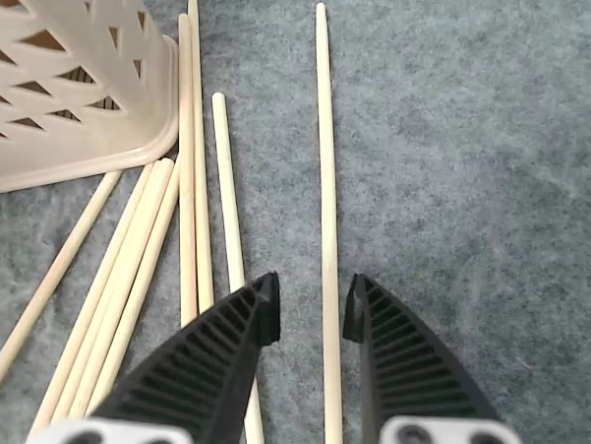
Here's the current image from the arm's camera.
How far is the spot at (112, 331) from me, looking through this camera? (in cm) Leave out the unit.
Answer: 17.4
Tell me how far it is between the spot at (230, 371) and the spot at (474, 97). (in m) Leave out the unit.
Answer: 0.148
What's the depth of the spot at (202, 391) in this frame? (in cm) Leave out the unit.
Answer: 8.6
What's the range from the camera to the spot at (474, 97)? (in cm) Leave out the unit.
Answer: 17.9
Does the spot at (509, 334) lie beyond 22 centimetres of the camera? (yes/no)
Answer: No.
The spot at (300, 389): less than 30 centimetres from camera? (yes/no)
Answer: Yes.
